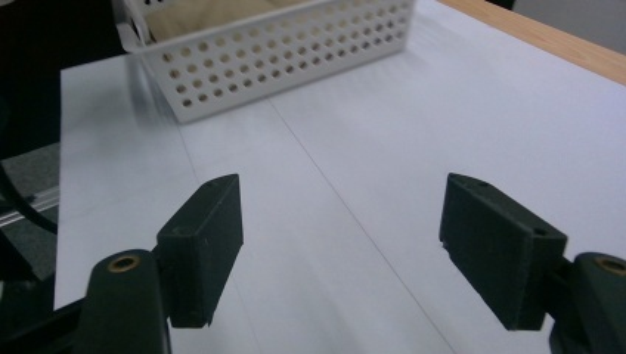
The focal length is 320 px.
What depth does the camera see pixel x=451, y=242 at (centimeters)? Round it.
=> It's about 10 centimeters away.
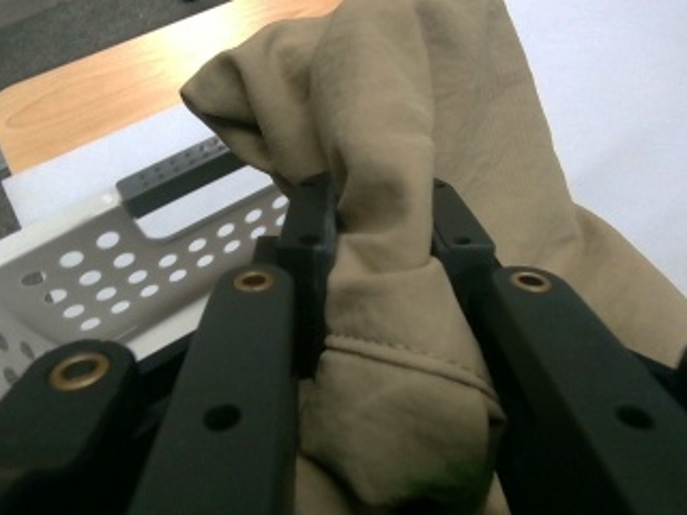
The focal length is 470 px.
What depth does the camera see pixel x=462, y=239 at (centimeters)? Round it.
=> It's about 9 centimeters away.
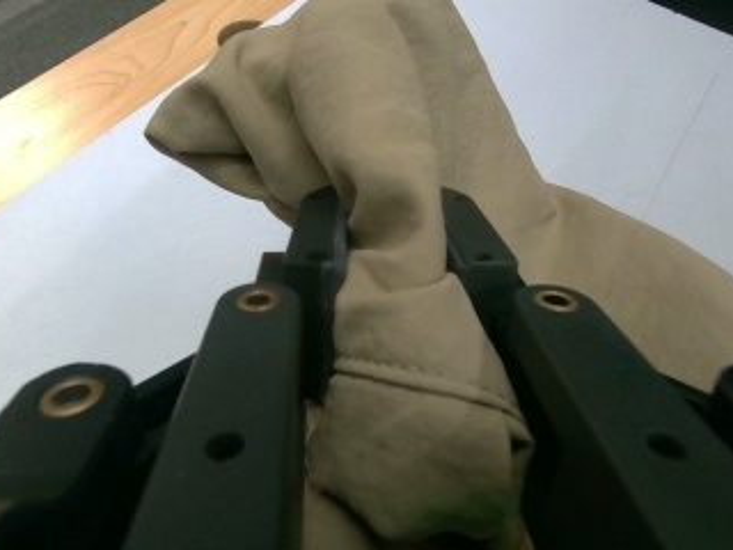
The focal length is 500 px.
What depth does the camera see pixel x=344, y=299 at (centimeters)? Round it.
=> It's about 8 centimeters away.
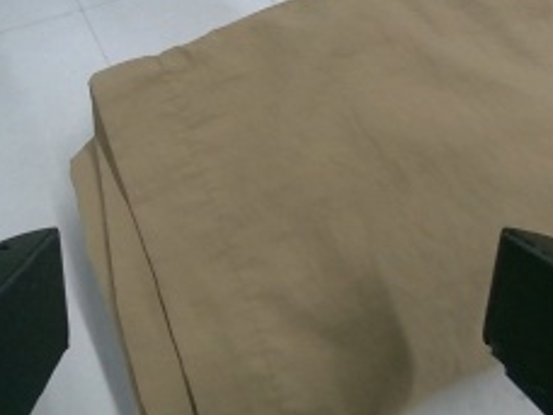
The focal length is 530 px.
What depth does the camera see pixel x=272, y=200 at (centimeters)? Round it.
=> It's about 14 centimeters away.
